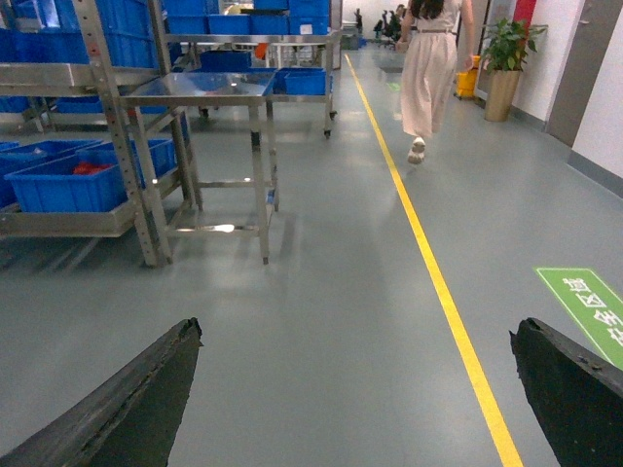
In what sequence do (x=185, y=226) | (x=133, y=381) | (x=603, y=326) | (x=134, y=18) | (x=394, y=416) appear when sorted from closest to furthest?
(x=133, y=381), (x=394, y=416), (x=603, y=326), (x=134, y=18), (x=185, y=226)

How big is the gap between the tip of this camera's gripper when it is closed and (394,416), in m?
1.210

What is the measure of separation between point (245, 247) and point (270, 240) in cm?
13.6

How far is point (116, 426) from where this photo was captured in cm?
6.6

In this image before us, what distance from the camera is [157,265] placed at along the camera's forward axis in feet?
6.051

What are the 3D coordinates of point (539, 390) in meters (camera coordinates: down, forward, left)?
(0.034, 0.089, -0.051)

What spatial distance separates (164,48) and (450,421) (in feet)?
6.697

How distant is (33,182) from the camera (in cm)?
150.0

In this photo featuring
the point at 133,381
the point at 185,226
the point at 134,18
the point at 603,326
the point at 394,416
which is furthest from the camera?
the point at 185,226

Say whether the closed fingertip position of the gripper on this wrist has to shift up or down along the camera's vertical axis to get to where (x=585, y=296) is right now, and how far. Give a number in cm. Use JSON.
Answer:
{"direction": "down", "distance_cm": 21.0}

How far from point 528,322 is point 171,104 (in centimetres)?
160.8

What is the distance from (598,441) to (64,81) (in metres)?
1.593

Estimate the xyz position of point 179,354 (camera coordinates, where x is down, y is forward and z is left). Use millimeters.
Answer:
(25, 87, 31)

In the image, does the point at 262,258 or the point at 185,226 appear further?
the point at 185,226

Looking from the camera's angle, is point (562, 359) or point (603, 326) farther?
point (603, 326)

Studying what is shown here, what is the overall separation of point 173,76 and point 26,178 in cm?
82.3

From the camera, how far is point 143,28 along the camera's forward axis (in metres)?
1.876

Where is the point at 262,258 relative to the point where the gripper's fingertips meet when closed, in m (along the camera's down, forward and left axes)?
(0.054, 1.771, 0.274)

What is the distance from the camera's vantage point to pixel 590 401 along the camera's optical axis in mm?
76

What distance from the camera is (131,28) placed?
1.778 m

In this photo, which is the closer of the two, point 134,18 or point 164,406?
point 164,406

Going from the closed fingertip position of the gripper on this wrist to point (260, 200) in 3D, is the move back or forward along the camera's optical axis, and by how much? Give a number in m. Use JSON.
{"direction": "forward", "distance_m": 1.599}

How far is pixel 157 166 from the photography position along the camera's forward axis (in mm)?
2116

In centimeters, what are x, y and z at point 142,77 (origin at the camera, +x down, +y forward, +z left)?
(-72.7, 171.2, 77.0)

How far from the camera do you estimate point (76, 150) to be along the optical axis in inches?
81.94

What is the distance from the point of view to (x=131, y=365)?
0.081 m

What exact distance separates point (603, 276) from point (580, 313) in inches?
14.17
